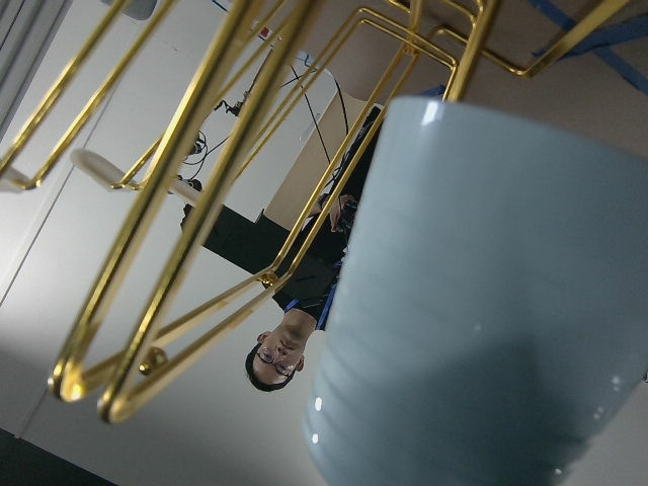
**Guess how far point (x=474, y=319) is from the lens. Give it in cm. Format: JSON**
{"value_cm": 13.2}

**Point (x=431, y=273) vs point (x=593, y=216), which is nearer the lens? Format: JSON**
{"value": "point (x=593, y=216)"}

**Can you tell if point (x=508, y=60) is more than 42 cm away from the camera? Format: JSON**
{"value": false}

